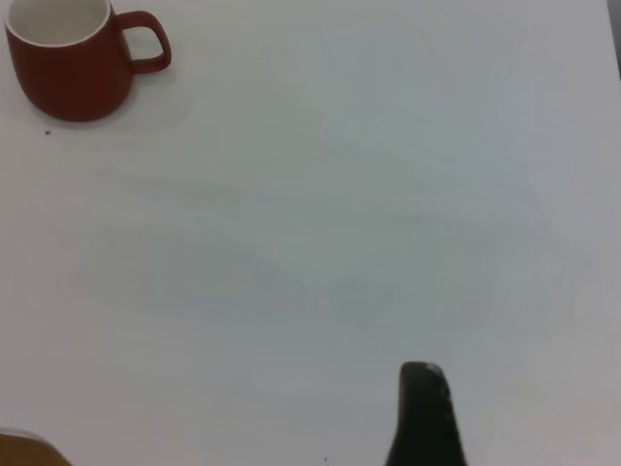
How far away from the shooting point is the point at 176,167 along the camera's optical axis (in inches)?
21.82

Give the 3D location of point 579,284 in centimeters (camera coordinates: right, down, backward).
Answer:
(21.5, 4.1, -52.3)

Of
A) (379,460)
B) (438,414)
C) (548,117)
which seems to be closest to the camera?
(438,414)

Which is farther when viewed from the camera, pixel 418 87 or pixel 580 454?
pixel 418 87

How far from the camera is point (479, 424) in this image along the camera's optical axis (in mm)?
462

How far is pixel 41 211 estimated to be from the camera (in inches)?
20.67

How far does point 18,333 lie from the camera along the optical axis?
0.474 m

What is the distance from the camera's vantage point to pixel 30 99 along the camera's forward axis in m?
0.554

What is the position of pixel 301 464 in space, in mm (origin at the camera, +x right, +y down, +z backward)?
(-6, 156, -441)

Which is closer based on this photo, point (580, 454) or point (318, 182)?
point (580, 454)

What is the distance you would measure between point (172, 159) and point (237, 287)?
0.134 metres

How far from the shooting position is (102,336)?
18.78 inches

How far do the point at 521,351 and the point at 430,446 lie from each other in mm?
424

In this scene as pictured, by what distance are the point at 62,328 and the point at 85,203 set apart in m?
0.108

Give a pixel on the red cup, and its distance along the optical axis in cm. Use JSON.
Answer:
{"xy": [71, 69], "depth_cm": 50.9}

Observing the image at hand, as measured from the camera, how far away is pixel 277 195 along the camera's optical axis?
54.7cm

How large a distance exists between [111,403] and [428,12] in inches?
18.89

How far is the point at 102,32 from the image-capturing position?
0.508 m
